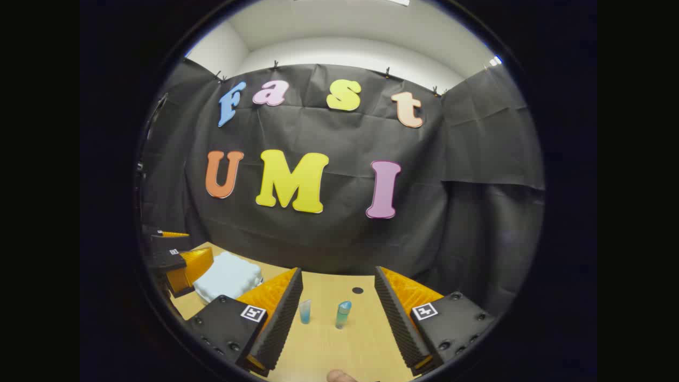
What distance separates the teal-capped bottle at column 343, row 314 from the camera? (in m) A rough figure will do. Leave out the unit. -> 0.38
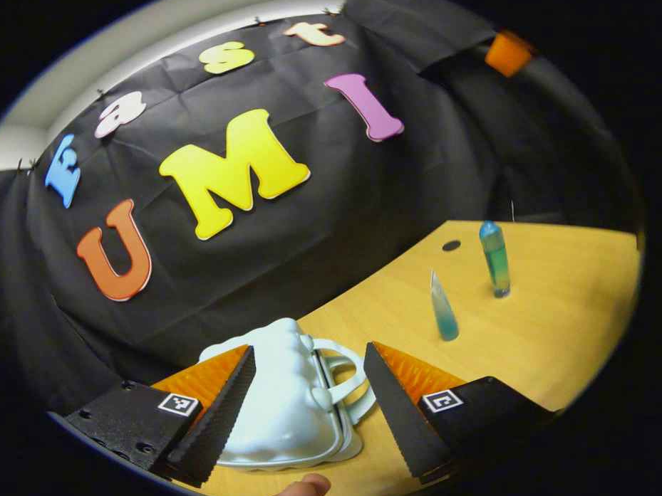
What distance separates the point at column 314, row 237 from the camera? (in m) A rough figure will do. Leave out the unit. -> 0.57
